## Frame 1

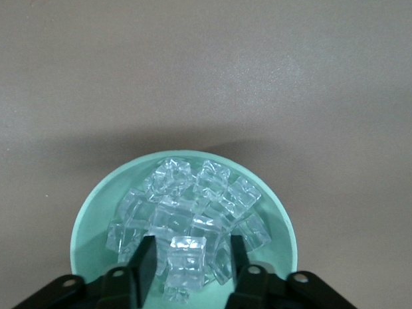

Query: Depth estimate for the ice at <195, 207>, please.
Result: 19.1 centimeters
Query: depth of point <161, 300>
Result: 19.2 centimeters
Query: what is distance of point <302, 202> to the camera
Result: 20.1 centimeters
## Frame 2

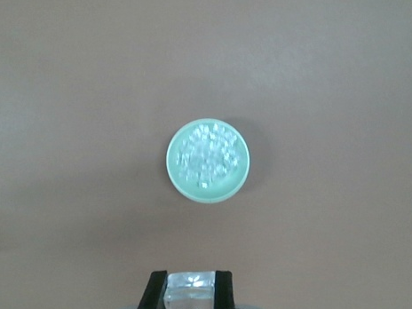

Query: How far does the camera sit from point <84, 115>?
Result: 61.0 centimeters
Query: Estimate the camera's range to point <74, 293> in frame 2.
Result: 65.9 centimeters
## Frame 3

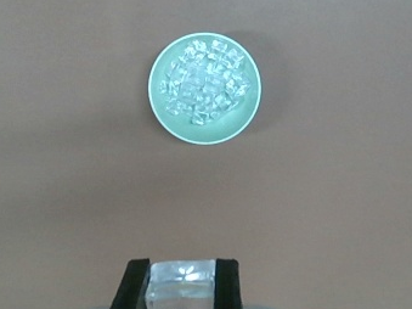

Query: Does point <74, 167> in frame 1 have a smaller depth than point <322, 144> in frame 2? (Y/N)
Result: Y
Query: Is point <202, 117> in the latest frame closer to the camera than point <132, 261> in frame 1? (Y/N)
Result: N
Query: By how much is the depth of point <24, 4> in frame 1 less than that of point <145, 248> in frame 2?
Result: 45.4 centimeters
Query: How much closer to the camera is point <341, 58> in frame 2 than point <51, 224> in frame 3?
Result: 9.7 centimeters
